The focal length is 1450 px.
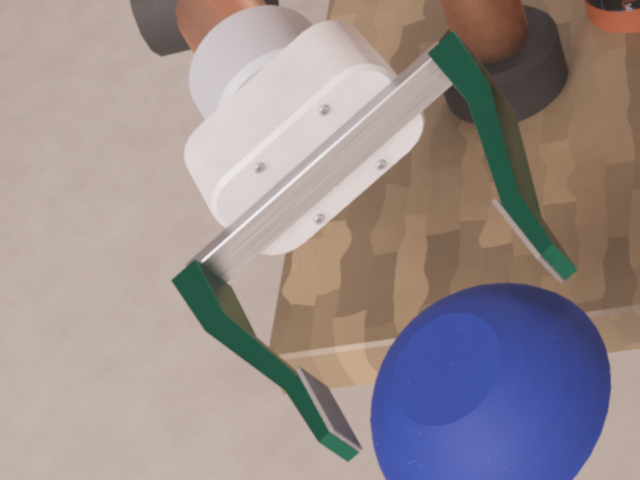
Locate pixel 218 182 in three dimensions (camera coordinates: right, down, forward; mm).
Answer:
(-40, -23, 568)

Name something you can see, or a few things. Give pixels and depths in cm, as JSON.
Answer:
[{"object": "bowl", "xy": [492, 389], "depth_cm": 46.2}]

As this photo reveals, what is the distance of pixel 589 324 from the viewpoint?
1.591 ft

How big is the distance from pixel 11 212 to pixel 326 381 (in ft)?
4.54

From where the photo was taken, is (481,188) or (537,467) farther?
(481,188)

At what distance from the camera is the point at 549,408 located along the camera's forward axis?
1.509 feet

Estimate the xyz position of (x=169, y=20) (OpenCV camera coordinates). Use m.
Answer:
(-0.069, -0.101, 0.669)

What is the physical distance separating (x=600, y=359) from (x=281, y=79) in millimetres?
180

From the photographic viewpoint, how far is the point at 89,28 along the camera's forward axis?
2313 mm

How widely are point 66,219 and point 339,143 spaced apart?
1447 mm

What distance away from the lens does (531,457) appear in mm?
459

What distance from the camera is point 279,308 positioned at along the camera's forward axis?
73.4 centimetres

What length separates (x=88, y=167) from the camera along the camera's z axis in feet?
6.70

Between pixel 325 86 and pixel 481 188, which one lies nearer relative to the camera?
pixel 325 86

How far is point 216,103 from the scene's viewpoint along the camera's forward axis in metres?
0.60

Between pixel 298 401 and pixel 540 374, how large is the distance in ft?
0.31

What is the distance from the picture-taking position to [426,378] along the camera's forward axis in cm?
47.9

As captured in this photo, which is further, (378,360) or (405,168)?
(405,168)
